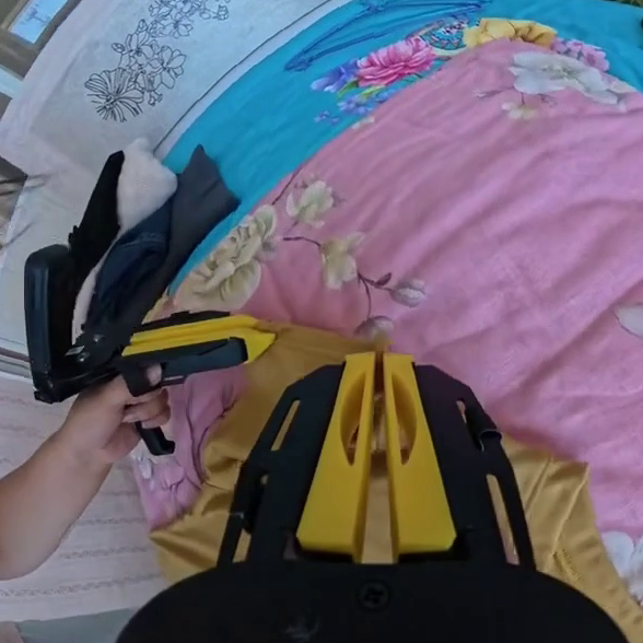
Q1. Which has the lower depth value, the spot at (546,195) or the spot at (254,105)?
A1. spot at (546,195)

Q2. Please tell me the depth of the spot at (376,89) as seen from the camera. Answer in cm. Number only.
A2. 33.7

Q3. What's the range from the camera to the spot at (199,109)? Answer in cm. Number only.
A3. 58.8

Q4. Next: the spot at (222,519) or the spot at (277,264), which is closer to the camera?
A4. spot at (222,519)

